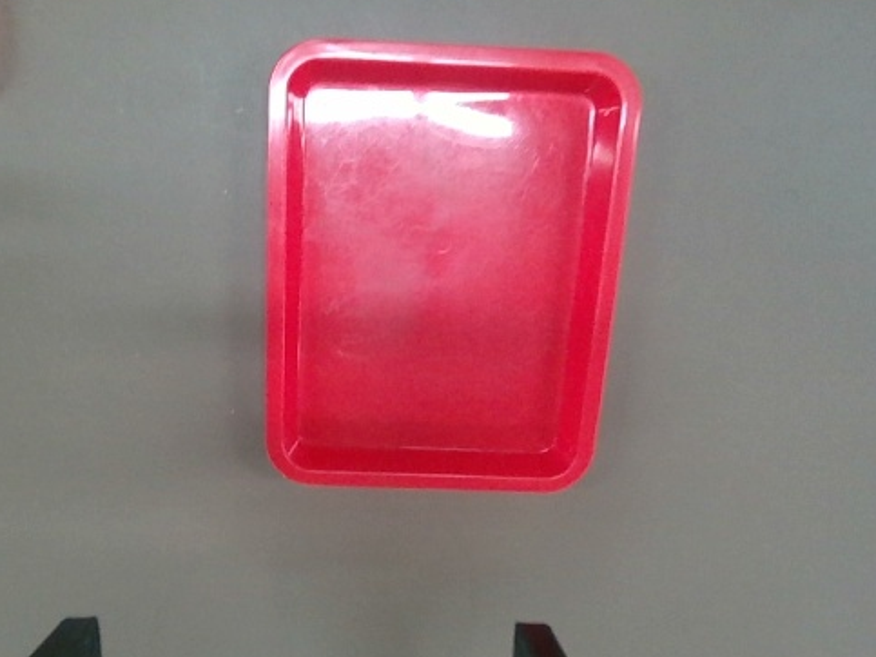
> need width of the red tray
Somewhere near 26.4 cm.
